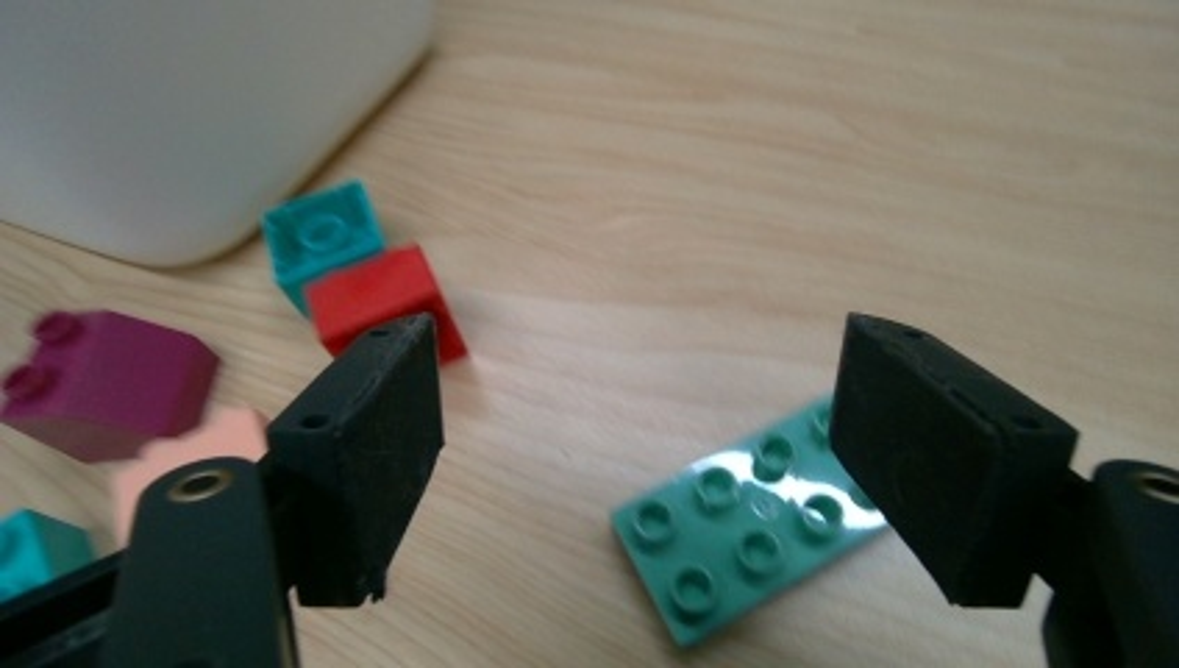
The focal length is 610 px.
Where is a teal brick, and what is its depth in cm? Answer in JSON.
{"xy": [321, 235], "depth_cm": 18.4}
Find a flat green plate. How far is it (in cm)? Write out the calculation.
Pixel: (752, 513)
Endpoints: (715, 452), (789, 586)
Apparent span = √((789 - 715)² + (586 - 452)²) = 153 px
Physical span ≈ 3.1 cm
Depth = focal length · physical span / apparent span = 610 · 3.1 / 153 = 12.4 cm
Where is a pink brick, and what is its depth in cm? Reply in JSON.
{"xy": [226, 438], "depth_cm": 12.7}
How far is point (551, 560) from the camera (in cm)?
14.1
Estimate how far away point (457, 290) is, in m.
0.19
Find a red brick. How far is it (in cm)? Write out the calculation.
Pixel: (379, 299)
Endpoints: (327, 344), (443, 296)
Apparent span = √((443 - 327)² + (344 - 296)²) = 126 px
Physical span ≈ 3.0 cm
Depth = focal length · physical span / apparent span = 610 · 3.0 / 126 = 14.5 cm
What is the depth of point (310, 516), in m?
0.07
